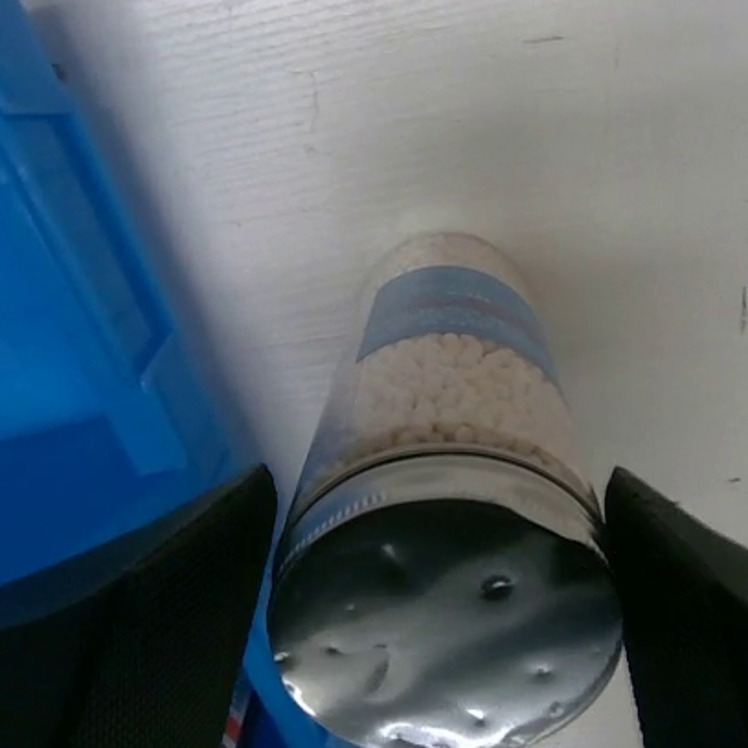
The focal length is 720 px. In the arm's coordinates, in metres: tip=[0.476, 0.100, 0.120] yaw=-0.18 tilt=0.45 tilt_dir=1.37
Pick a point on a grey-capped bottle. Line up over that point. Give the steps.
Grey-capped bottle: at (442, 647)
Spot straight below the gripper: (438, 480)
Error right in the image ≈ 0.002 m
Error up in the image ≈ -0.003 m
Image right, in the arm's axes = (cos(yaw), sin(yaw)) = (cos(-0.18), sin(-0.18)) = (0.984, -0.179)
Image up, in the arm's axes = (-sin(yaw), cos(yaw)) = (0.179, 0.984)
Move = error right × image right + error up × image up = 0.002 × (0.984, -0.179) + (-0.003) × (0.179, 0.984) = (0.001, -0.003) m
New position = tip + move = (0.476, 0.100) + (0.001, -0.003) = (0.477, 0.097) m
Length of the move = √(0.001² + (-0.003)²) = 0.003 m
Already lined up (within 0.02 m)? 0.003 < 0.02, so yes
